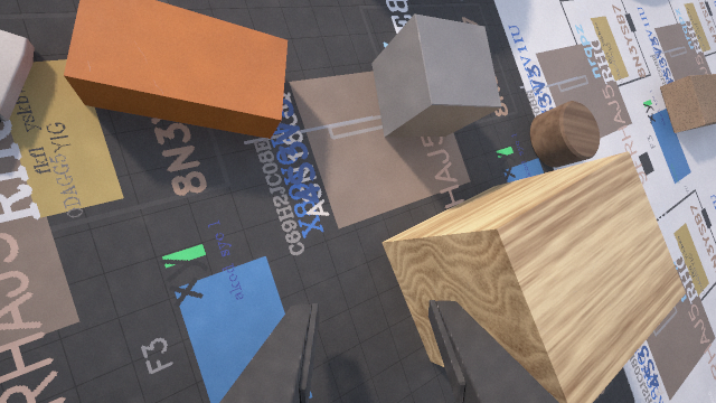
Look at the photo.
- Say the depth of the box at pixel (690, 102). (in cm) Use a full sentence.
- From the lens, the box at pixel (690, 102) is about 30.4 centimeters away.
- From this vantage point, how far off is the spot at pixel (84, 15), in cm? Use a full sentence.
- The spot at pixel (84, 15) is at a depth of 11.1 centimeters.
- What is the depth value of the cylinder at pixel (565, 134), in cm? Use a full sentence.
- From where the picture was taken, the cylinder at pixel (565, 134) is about 20.7 centimeters away.
- is the camera less than 6.9 centimeters away from the block at pixel (548, 272)
- No.
- Can you tell me which is farther away, the spot at pixel (86, 29) or the cube at pixel (434, 78)? Use a full sentence.
- Of the spot at pixel (86, 29) and the cube at pixel (434, 78), the one farther from the camera is the cube at pixel (434, 78).
- Report the depth value at the spot at pixel (491, 139). (in cm) Use a full sentence.
- As far as I can tell, the spot at pixel (491, 139) is 21.3 centimeters from the camera.
